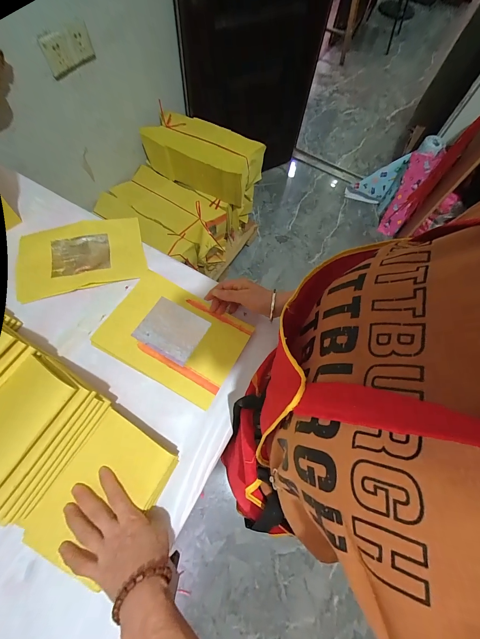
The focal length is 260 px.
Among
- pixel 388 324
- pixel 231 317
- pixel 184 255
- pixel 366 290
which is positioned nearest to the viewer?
pixel 388 324

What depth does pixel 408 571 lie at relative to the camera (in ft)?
0.374

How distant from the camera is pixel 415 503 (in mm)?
117

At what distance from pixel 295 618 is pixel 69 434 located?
1287mm

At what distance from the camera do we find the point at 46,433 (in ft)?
1.040

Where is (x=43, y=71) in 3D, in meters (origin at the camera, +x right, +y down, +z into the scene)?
(-0.591, -0.748, 0.796)

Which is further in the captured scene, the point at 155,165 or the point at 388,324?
the point at 155,165

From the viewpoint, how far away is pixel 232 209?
1.257m

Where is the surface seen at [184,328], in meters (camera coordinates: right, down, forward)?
(-0.097, 0.015, 0.460)

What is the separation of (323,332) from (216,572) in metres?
1.326

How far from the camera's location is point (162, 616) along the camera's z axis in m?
0.244

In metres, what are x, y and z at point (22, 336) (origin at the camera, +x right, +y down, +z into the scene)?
(-0.369, 0.029, 0.449)

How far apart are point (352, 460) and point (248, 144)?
1295 mm

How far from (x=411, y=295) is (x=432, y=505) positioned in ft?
0.368

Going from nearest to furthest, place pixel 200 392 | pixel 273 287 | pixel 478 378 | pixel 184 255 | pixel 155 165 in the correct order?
pixel 478 378
pixel 200 392
pixel 184 255
pixel 155 165
pixel 273 287

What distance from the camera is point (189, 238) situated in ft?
3.672

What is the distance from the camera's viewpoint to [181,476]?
0.388 metres

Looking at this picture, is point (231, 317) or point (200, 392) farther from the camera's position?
point (231, 317)

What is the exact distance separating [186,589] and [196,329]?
3.877 feet

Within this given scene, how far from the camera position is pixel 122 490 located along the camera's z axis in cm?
34.1

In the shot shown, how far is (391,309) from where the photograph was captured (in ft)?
0.560

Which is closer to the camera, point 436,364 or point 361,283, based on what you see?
point 436,364

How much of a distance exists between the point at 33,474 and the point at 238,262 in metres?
1.405
